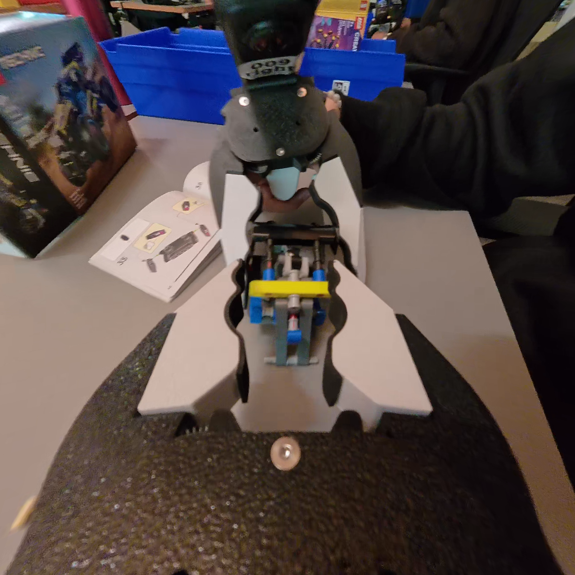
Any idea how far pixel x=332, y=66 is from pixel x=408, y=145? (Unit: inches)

20.0 in

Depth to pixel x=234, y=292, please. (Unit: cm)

10.5 cm

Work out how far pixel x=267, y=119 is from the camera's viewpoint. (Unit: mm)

169 mm

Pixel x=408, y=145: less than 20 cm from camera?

No

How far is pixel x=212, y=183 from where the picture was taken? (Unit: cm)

17.7 cm

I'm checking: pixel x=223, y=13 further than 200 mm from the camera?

No

